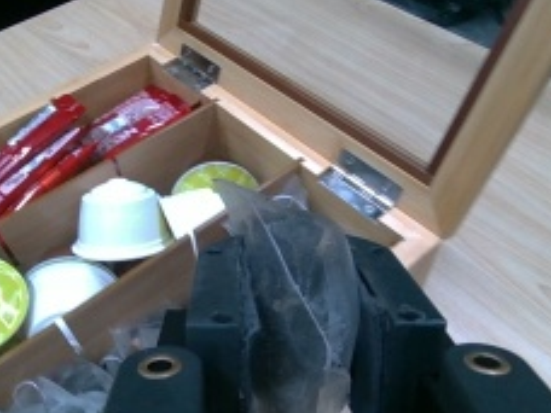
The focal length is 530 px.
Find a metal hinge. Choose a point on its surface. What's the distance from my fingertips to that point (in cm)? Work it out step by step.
Where the fingertips would meet: pixel (287, 272), depth ≈ 11.2 cm
Metal hinge: pixel (354, 179), depth ≈ 25.9 cm
Ahead = object depth - fingertip depth = 25.9 - 11.2 = 14.7 cm
Right of the fingertips ≈ 4.5 cm
Down from the fingertips ≈ -3.7 cm
Total distance = √(ahead² + right² + down²) = √(14.7² + 4.5² + (-3.7)²) = 15.8 cm
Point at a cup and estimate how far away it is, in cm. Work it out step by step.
Location: (124, 235)
Edge pixels: (78, 223), (162, 215)
Size in the image = √((162 - 78)² + (223 - 215)²) = 84 px
Physical size ≈ 4.2 cm
Depth = focal length · physical size / size in the image = 530 · 4.2 / 84 = 26.5 cm
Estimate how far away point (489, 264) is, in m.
0.313
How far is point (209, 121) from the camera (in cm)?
30.6
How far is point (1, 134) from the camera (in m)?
0.301
